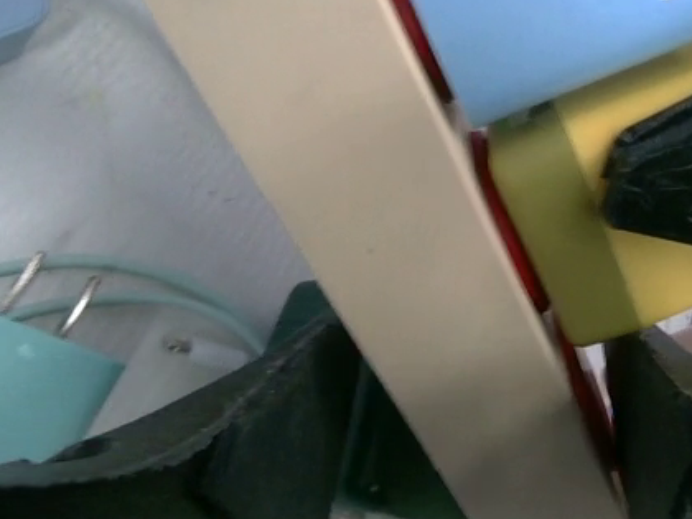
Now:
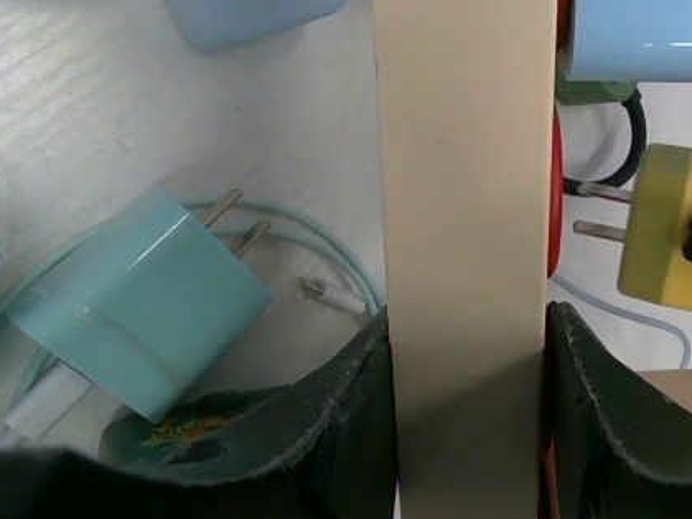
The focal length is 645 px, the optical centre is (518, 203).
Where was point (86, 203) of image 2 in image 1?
out of view
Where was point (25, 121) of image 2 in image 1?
out of view
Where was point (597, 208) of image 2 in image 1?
hidden
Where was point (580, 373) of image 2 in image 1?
on the gripper
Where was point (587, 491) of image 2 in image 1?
on the gripper
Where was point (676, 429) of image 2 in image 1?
on the gripper
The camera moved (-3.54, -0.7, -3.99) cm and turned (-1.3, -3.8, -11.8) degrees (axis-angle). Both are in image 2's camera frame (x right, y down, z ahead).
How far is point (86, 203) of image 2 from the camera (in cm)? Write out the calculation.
In image 1: out of view, so can't triangulate
Depth by eye: about 16.8 cm
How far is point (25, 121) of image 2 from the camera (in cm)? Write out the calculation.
In image 1: out of view, so can't triangulate
Depth by eye: about 16.0 cm
